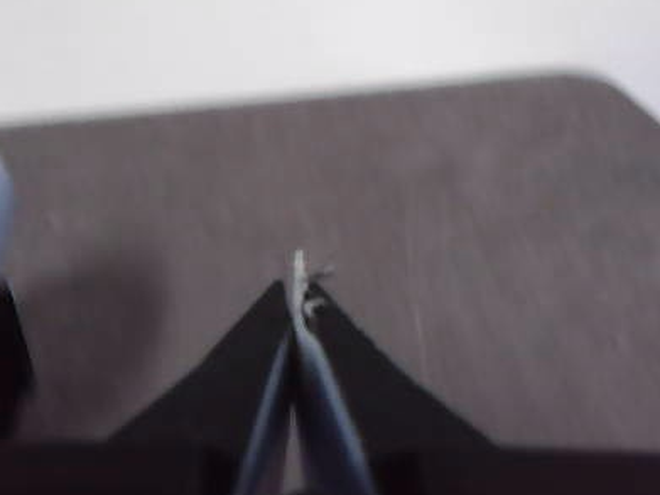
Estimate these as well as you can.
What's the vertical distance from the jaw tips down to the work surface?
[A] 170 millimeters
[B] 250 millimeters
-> B
